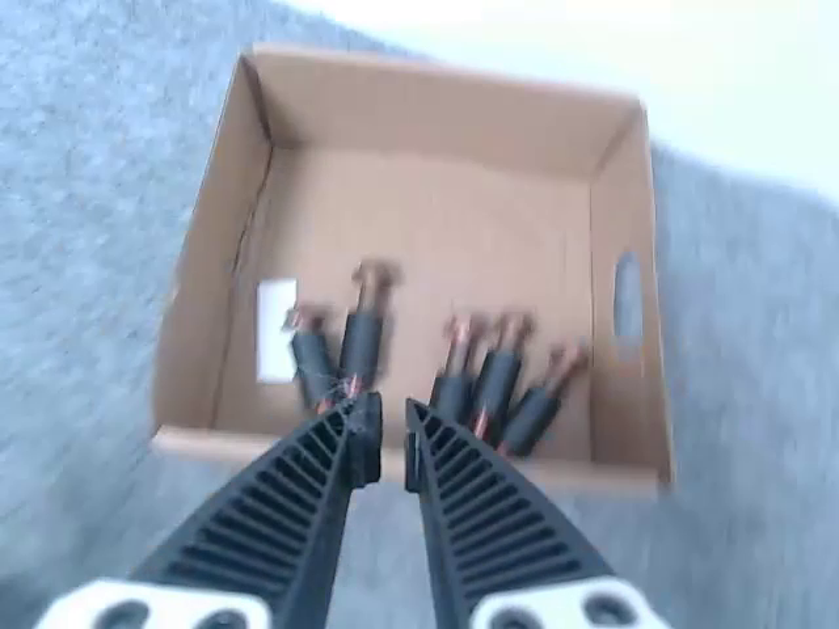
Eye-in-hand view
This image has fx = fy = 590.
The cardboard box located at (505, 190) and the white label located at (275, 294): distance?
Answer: 13.9cm.
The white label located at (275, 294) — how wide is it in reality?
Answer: 1.6cm.
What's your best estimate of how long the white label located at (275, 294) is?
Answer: 5.3cm.
